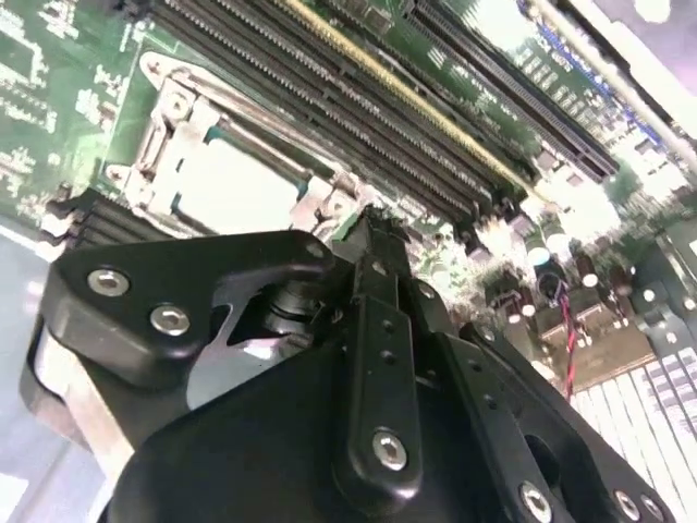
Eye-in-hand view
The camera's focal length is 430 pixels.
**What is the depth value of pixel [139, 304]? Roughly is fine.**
~3 in

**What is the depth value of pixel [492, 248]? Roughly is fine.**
~6 in

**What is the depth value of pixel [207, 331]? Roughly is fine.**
~3 in

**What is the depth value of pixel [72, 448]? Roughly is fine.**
~7 in

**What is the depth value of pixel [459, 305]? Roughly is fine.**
~8 in

